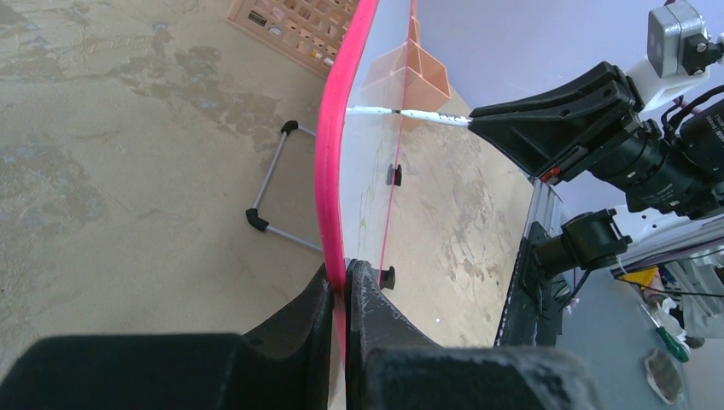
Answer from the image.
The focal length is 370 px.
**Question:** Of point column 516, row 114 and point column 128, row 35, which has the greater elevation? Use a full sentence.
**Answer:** Of point column 516, row 114 and point column 128, row 35, point column 516, row 114 is higher.

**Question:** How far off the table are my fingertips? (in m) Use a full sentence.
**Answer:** The tool tip's height over the table is 0.197 metres.

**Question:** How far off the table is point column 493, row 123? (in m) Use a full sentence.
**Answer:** Point column 493, row 123 is 0.190 metres above the table.

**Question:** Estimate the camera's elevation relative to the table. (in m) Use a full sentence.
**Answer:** The camera is 0.311 metres above the table.

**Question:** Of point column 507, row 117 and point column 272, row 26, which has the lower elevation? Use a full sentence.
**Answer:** The one that's lower is point column 272, row 26.

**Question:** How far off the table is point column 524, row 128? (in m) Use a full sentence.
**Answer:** Measured up from the table, point column 524, row 128 is at 0.208 metres.

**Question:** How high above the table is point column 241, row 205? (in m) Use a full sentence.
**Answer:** Relative to the table, the height of point column 241, row 205 is 0.000 metres.

